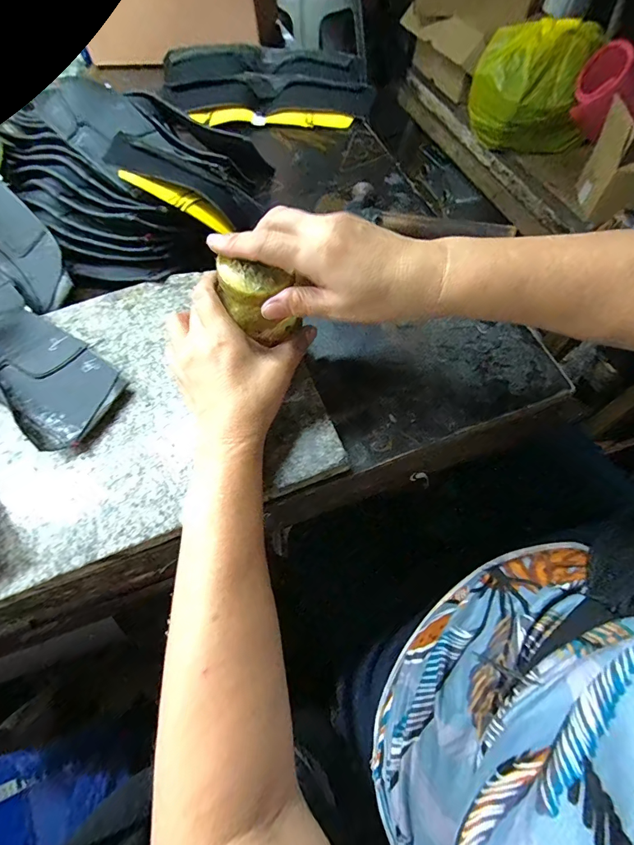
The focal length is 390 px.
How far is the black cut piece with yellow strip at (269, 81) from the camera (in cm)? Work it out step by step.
Edges: (164, 78), (372, 85)
Real size ~ 31.3 cm
Size in the image = sqrt((372 - 164)**2 + (85 - 78)**2) = 208 px
Depth = focal length * real size / size in the image = 390 * 31.3 / 208 = 58.7 cm
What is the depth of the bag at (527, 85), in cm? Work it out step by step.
Edges: (598, 25), (484, 146)
Real size ~ 35.5 cm
Size in the image = sqrt((598 - 484)**2 + (146 - 25)**2) = 166 px
Depth = focal length * real size / size in the image = 390 * 35.5 / 166 = 83.4 cm
